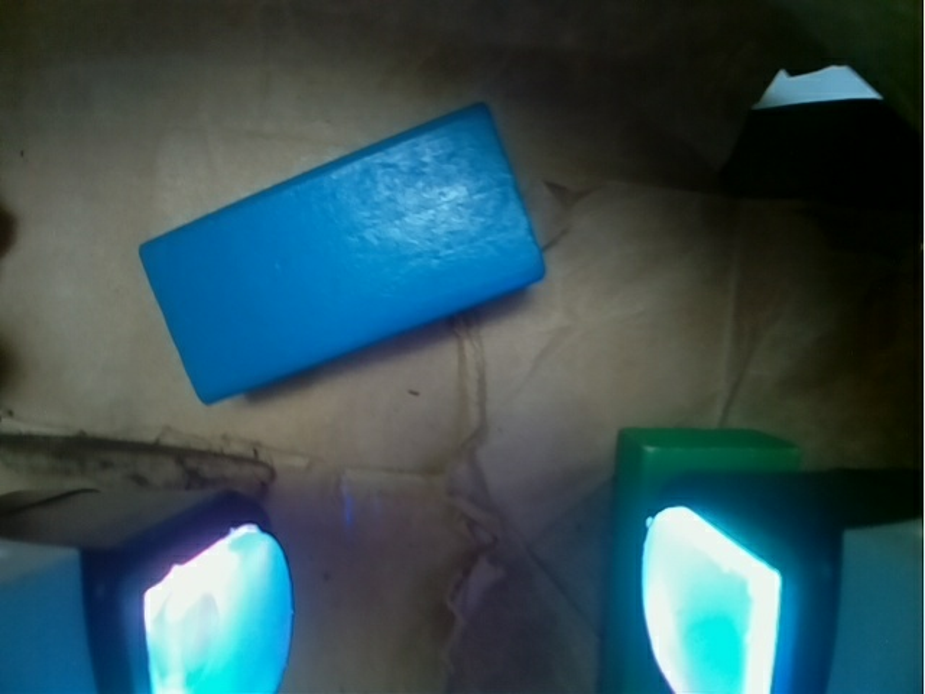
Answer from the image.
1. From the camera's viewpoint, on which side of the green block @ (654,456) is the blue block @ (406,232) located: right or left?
Left.
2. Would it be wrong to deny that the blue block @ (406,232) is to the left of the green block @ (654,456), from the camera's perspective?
Yes.
